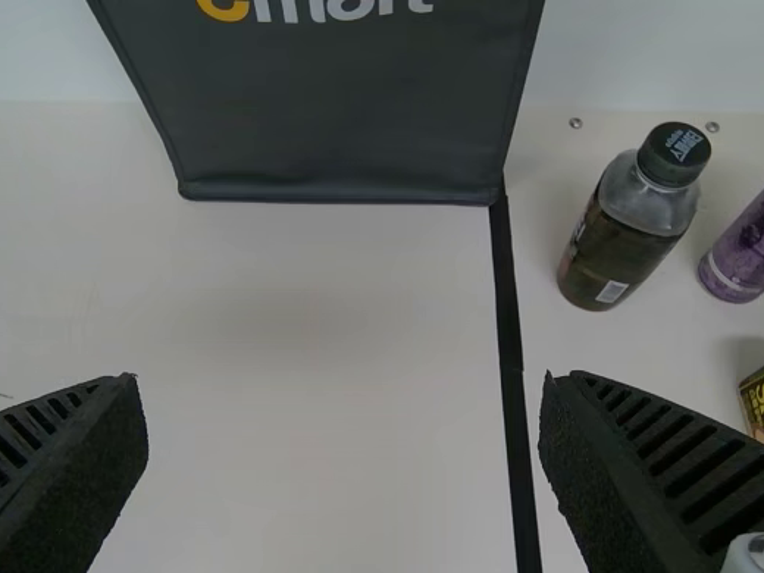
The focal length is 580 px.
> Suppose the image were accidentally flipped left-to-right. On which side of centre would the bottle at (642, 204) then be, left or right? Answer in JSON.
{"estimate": "left"}
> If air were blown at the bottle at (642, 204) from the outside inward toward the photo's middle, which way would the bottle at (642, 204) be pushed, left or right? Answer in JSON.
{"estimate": "left"}
